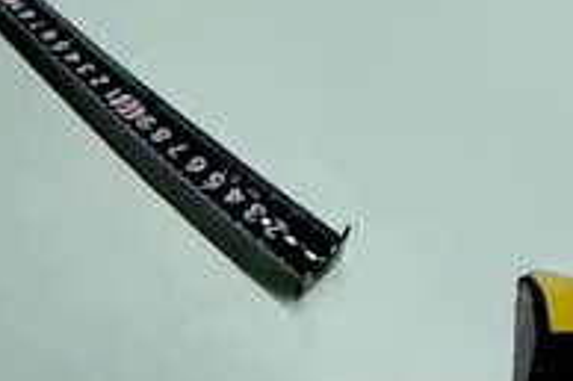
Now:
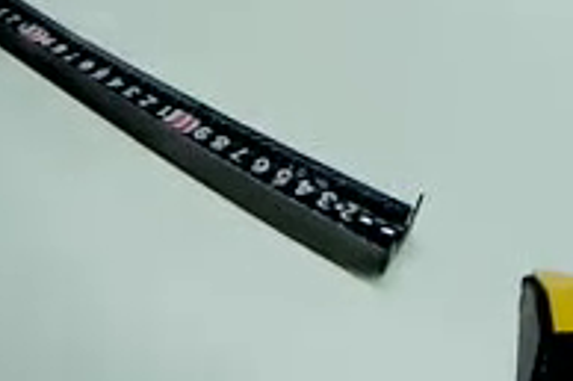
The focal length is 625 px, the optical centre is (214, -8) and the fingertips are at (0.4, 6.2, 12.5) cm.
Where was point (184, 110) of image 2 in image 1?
[132, 95]
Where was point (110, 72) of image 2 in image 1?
[70, 45]
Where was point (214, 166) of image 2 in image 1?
[149, 160]
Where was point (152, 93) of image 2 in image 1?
[105, 72]
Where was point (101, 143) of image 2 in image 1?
[53, 118]
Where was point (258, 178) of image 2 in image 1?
[189, 179]
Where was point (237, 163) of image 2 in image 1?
[172, 160]
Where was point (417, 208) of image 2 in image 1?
[345, 237]
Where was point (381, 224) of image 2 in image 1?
[305, 248]
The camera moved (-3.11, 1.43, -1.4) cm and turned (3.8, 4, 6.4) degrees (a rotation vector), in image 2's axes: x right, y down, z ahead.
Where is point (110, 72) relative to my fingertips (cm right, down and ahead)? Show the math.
In image 1: (70, 45)
Lens distortion: small
With the camera's turn undone = (70, 45) rotated by (-3.8, -4, -6.4) degrees = (31, 107)
Disparity in x = 31 - 110 = -79 px
Pixels from centre = 31 - 214 = -183 px
Depth = (focal length * move right - pixels from centre * move ahead) / disparity = (625 * (-3.11) - (-183) * (-1.4)) / (-79) = (-1943.75 - 256.2) / (-79) = -2199.95 / (-79) = 27.8 cm
Right of the camera = (x - centre x) * depth / focal length = (110 - 214) * 27.8 / 625 = -4.6 cm
Down from the camera = (y - centre y) * depth / focal length = (72 - (-8)) * 27.8 / 625 = 3.6 cm
From the fingertips = (right, down, depth) - fingertips = (-4.6, 3.6, 27.8) - (0.4, 6.2, 12.5) = (-5.0, -2.6, 15.3) cm
If I closed now, would that point be between the fingertips? no
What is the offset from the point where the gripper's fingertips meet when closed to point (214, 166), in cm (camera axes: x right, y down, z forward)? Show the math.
In image 1: (149, 160)
Lens distortion: small
With the camera's turn undone = (149, 160) rotated by (-3.8, -4, -6.4) degrees = (125, 216)
Disparity in x = 125 - 214 = -89 px
Pixels from centre = 125 - 214 = -89 px
Depth = (focal length * move right - pixels from centre * move ahead) / disparity = (625 * (-3.11) - (-89) * (-1.4)) / (-89) = (-1943.75 - 124.6) / (-89) = -2068.35 / (-89) = 23.2 cm
Right of the camera ≈ 0.0 cm
Down from the camera ≈ 6.6 cm
From the fingertips = (right, down, depth) - fingertips = (0.0, 6.6, 23.2) - (0.4, 6.2, 12.5) = (-0.4, 0.4, 10.7) cm
If I closed now, would that point be between the fingertips? no
